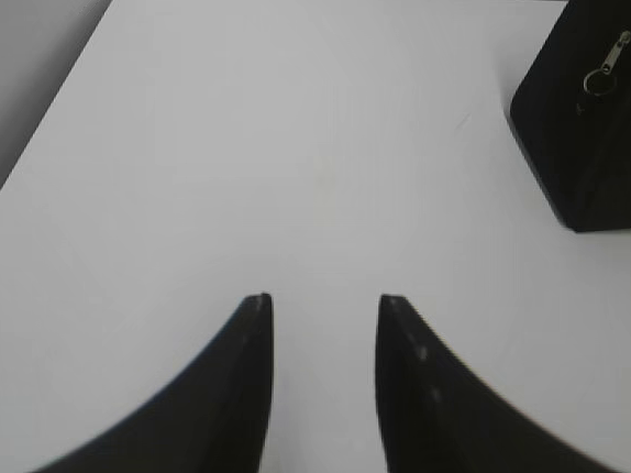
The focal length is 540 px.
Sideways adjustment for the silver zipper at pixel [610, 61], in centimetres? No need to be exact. 20 cm to the right
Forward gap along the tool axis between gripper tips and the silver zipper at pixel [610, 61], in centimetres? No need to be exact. around 29 cm
